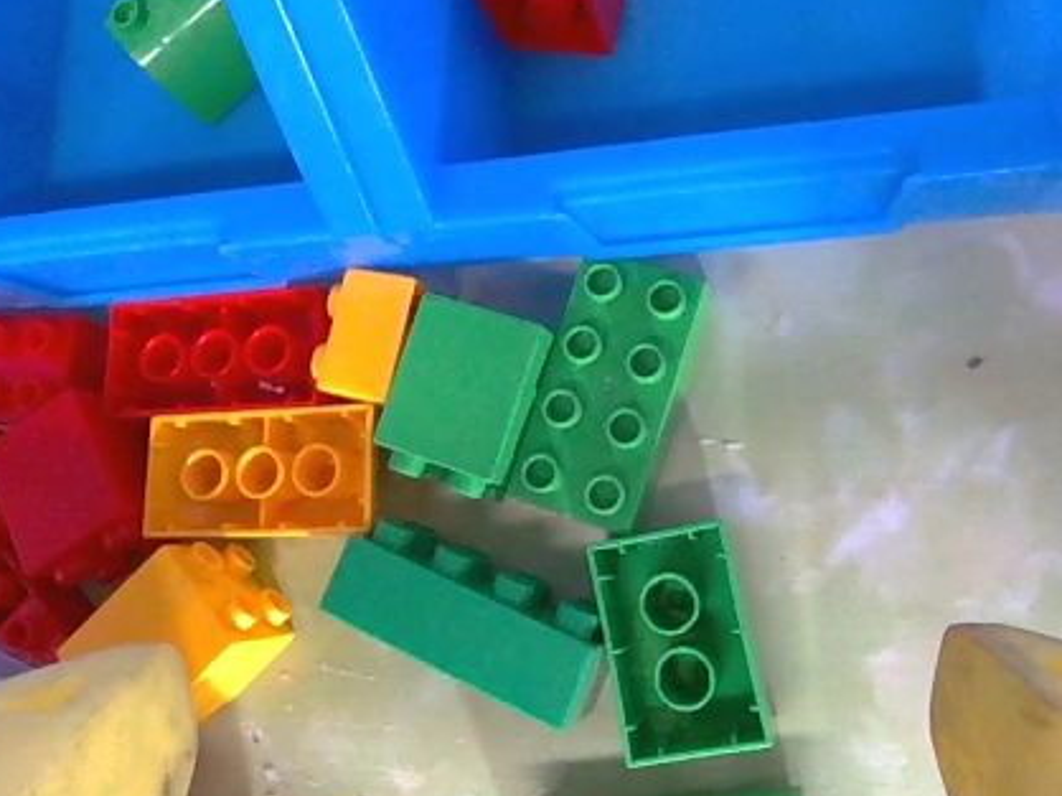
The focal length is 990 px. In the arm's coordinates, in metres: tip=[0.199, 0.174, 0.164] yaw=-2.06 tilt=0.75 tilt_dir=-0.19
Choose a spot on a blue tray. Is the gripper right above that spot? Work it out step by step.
Blue tray: at (740, 181)
Where the gripper would land: (727, 617)
Error right in the picture ≈ 0.013 m
Error up in the picture ≈ 0.088 m
Picture right, in the arm's axes = (cos(yaw), sin(yaw)) = (cos(-2.06), sin(-2.06)) = (-0.470, -0.883)
Picture up, in the arm's axes = (-sin(yaw), cos(yaw)) = (0.883, -0.470)
Move = error right × picture right + error up × picture up = 0.013 × (-0.470, -0.883) + 0.088 × (0.883, -0.470) = (0.072, -0.053) m
Target = tip + move = (0.199, 0.174) + (0.072, -0.053) = (0.271, 0.121) m
Length of the move = √(0.072² + (-0.053)²) = 0.089 m
Lined up (within 0.02 m)? 0.089 ≥ 0.02, so no
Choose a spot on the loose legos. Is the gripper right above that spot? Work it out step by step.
Loose legos: at (461, 446)
Where the gripper would land: (727, 617)
Error right in the picture ≈ -0.057 m
Error up in the picture ≈ 0.040 m
Picture right, in the arm's axes = (cos(yaw), sin(yaw)) = (cos(-2.06), sin(-2.06)) = (-0.470, -0.883)
Picture up, in the arm's axes = (-sin(yaw), cos(yaw)) = (0.883, -0.470)
Move = error right × picture right + error up × picture up = -0.057 × (-0.470, -0.883) + 0.040 × (0.883, -0.470) = (0.062, 0.032) m
Target = tip + move = (0.199, 0.174) + (0.062, 0.032) = (0.261, 0.206) m
Length of the move = √(0.062² + 0.032²) = 0.070 m
Lined up (within 0.02 m)? 0.070 ≥ 0.02, so no
